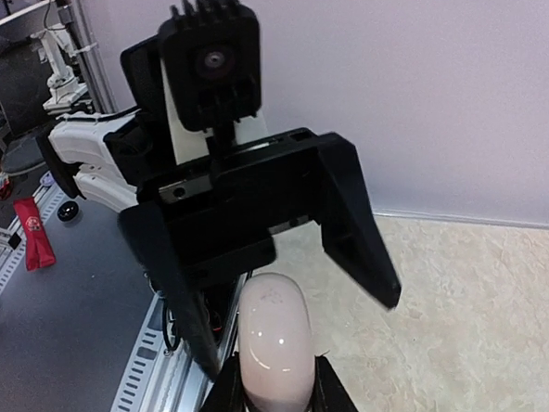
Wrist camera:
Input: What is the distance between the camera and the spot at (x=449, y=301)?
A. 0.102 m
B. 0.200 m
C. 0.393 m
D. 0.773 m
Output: C
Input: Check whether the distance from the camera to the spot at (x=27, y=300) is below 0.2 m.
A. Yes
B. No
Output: B
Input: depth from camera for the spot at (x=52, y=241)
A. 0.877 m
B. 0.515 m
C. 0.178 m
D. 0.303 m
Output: B
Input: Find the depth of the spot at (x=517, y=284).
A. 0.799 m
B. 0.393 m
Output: B
